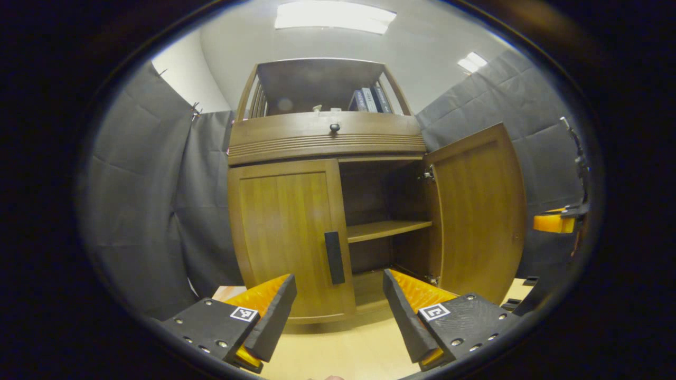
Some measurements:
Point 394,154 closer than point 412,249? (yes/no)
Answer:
yes
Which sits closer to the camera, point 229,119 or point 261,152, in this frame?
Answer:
point 261,152
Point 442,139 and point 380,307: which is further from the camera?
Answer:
point 442,139
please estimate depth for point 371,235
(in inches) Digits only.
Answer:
17.7
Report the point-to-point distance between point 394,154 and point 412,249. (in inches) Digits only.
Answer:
17.2
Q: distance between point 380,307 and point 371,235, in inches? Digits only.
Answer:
12.0
